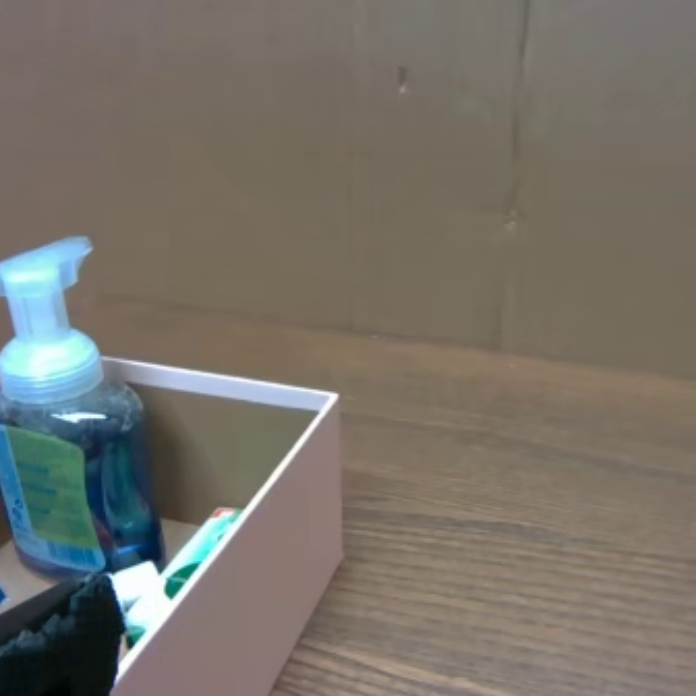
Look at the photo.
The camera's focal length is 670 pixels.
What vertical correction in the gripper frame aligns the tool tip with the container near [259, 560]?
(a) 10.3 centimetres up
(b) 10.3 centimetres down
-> b
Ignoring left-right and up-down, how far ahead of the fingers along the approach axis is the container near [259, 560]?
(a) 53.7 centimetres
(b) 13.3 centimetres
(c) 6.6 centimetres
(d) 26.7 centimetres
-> b
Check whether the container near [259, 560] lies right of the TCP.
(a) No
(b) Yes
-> a
